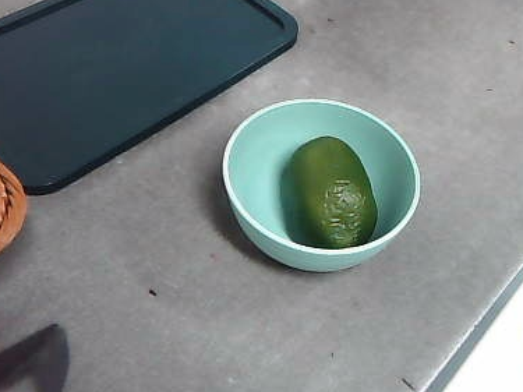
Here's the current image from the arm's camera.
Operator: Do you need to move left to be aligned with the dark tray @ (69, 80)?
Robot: yes
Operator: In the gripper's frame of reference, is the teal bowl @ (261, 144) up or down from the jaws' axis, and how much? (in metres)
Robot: down by 0.049 m
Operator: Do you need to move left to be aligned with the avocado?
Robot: no
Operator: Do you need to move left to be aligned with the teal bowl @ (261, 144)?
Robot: yes
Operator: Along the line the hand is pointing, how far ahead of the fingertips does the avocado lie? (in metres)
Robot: 0.246 m
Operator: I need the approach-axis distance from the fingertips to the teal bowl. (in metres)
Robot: 0.294 m
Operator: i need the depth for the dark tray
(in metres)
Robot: 0.473 m
